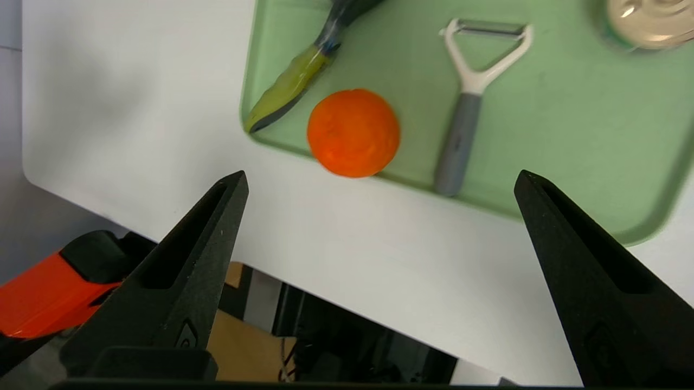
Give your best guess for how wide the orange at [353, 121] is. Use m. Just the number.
0.074
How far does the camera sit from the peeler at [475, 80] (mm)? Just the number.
291
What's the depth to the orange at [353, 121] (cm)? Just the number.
26.4
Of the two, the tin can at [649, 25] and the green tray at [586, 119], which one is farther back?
green tray
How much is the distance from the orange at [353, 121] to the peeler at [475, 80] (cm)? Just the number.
11.3
